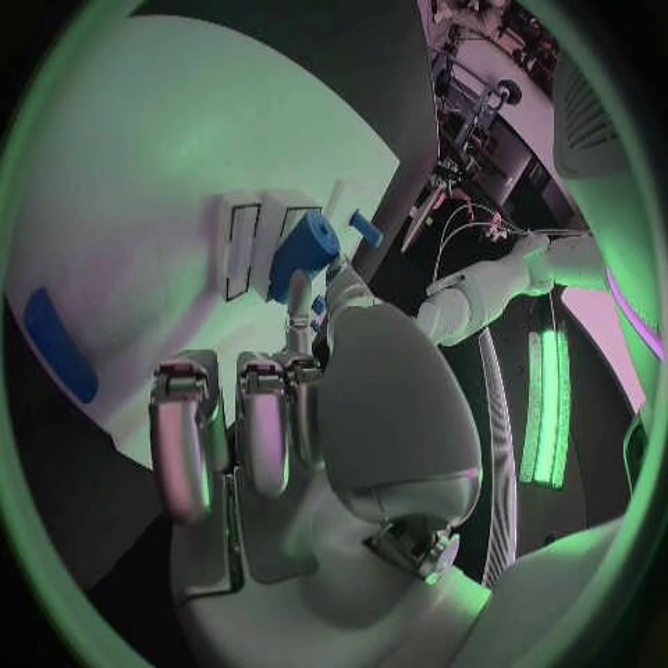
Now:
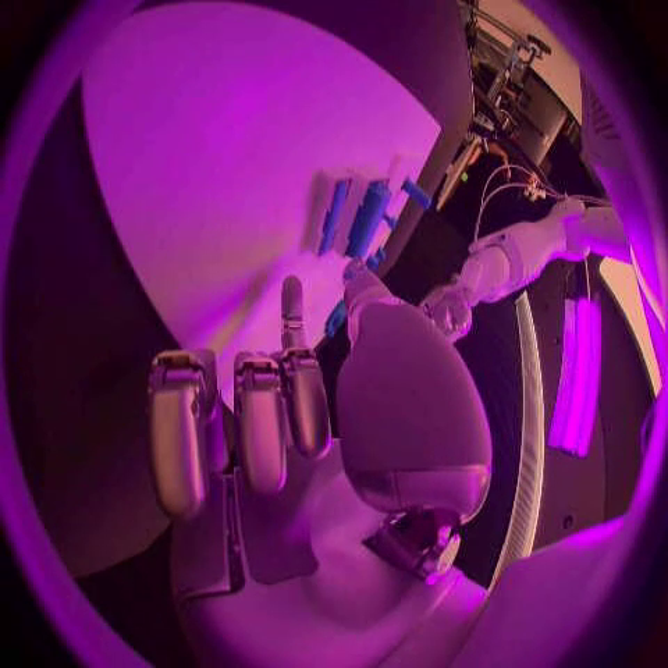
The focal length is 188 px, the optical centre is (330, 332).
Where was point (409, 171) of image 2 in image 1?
[361, 205]
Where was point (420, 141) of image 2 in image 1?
[373, 171]
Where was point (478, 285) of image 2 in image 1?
[435, 330]
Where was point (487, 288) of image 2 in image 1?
[445, 332]
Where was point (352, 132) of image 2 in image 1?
[265, 145]
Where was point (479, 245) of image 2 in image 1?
[437, 287]
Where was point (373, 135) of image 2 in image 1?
[301, 153]
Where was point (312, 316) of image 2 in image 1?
hidden
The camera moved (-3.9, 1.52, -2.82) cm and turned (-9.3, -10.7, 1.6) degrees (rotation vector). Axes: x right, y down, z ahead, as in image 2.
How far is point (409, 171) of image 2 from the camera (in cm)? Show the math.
Match in image 1: (361, 205)
Lens distortion: too large to triangulate
Depth by eye ≈ 21.5 cm
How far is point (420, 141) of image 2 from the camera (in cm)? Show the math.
Match in image 1: (373, 171)
Lens distortion: too large to triangulate
Depth by eye ≈ 18.2 cm
